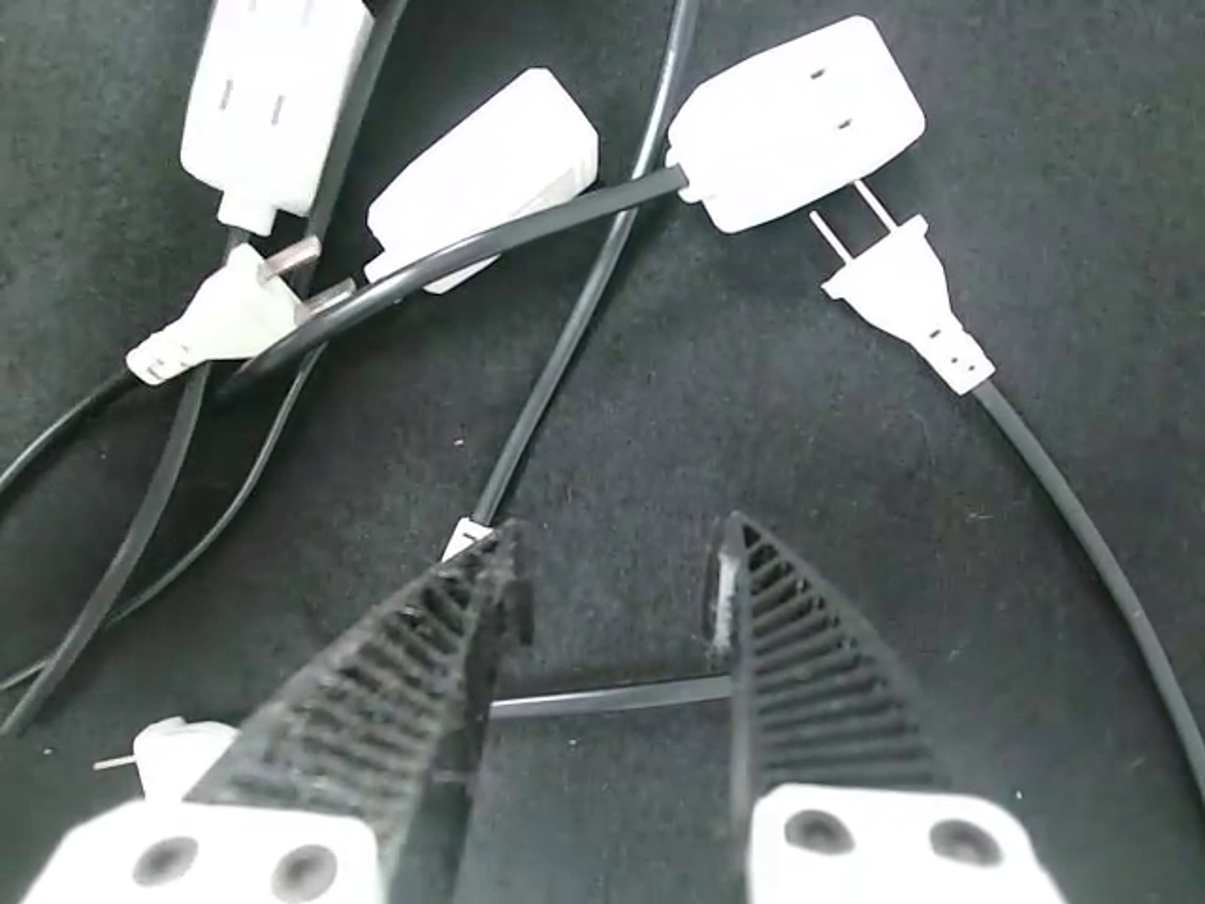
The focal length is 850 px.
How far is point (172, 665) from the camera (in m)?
0.198
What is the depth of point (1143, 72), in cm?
19.7
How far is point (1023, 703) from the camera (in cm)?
19.5
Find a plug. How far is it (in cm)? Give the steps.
Pixel: (893, 283)
Edges: (876, 326), (933, 251)
Span in the image = √((933 - 876)² + (326 - 251)²) = 94 px
True span ≈ 2.0 cm
Distance from the camera = focal length · true span / span in the image = 850 · 2.0 / 94 = 18.1 cm
